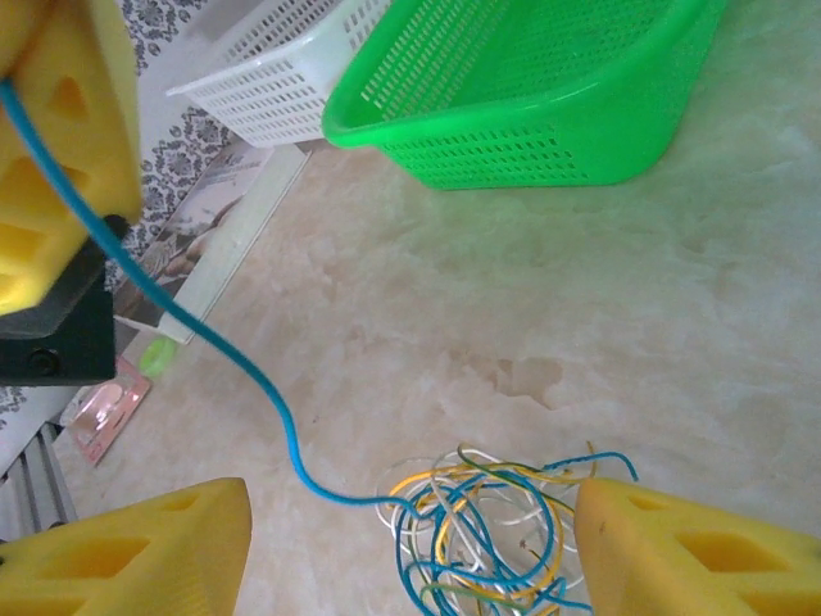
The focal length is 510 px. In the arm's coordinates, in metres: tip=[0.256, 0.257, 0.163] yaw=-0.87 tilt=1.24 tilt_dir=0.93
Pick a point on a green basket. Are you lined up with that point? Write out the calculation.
Green basket: pixel (477, 93)
Where the gripper would land if it went straight down: below the picture
Offset right in the picture ~ -0.011 m
Offset up in the picture ~ 0.407 m
Picture right, in the arm's axes = (cos(yaw), sin(yaw)) = (cos(-0.87), sin(-0.87)) = (0.645, -0.764)
Picture up, in the arm's axes = (-sin(yaw), cos(yaw)) = (0.764, 0.645)
Move = offset right * picture right + offset up * picture up = -0.011 * (0.645, -0.764) + 0.407 * (0.764, 0.645) = (0.304, 0.271) m
Target = tip + move = (0.256, 0.257) + (0.304, 0.271) = (0.560, 0.528) m
Distance to move = sqrt(0.304**2 + 0.271**2) = 0.407 m
Lined up (within 0.02 m)? 0.407 >= 0.02, so no
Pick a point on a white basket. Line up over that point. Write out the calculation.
White basket: pixel (295, 48)
Where the gripper would land if it went straight down: below the picture
Offset right in the picture ~ -0.099 m
Offset up in the picture ~ 0.357 m
Picture right, in the arm's axes = (cos(yaw), sin(yaw)) = (cos(-0.87), sin(-0.87)) = (0.645, -0.764)
Picture up, in the arm's axes = (-sin(yaw), cos(yaw)) = (0.764, 0.645)
Move = offset right * picture right + offset up * picture up = -0.099 * (0.645, -0.764) + 0.357 * (0.764, 0.645) = (0.209, 0.306) m
Target = tip + move = (0.256, 0.257) + (0.209, 0.306) = (0.465, 0.563) m
Distance to move = sqrt(0.209**2 + 0.306**2) = 0.371 m
Already lined up (within 0.02 m)? 0.371 >= 0.02, so no
